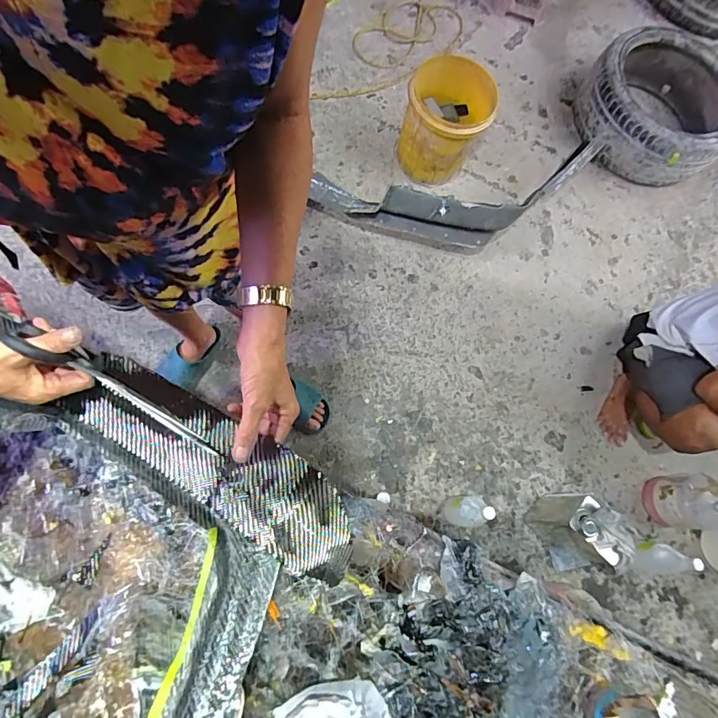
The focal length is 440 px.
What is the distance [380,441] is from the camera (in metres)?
1.38

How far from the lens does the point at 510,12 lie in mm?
2087

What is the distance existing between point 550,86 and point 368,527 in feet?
7.43

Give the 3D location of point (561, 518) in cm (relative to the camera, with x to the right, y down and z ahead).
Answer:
(62.4, 49.0, 136.9)

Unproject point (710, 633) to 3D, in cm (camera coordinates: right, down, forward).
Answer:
(107.7, 84.1, 136.3)

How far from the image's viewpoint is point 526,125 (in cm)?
193.1

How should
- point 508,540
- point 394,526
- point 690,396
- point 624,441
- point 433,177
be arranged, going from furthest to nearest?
point 433,177, point 624,441, point 508,540, point 690,396, point 394,526

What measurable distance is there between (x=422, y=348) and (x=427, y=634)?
1.04 meters

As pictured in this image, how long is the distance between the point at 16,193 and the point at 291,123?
226 mm

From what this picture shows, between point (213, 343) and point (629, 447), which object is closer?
point (213, 343)

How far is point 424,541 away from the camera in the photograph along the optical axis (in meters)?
0.59

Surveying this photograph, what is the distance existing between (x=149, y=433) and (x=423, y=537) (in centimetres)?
37.0

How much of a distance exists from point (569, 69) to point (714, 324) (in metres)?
1.53

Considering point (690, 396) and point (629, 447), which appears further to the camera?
point (629, 447)

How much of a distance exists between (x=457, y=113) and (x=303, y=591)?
168.2 centimetres

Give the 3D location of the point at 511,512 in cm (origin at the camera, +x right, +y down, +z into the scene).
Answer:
(47.2, 47.4, 137.7)

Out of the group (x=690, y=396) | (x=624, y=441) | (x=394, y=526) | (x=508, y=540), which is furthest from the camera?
(x=624, y=441)

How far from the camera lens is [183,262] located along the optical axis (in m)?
0.58

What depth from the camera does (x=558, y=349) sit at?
158.3 cm

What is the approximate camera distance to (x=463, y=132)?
4.670 feet

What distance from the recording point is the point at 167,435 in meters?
0.46

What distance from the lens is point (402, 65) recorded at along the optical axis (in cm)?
190.5

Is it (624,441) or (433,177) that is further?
(433,177)
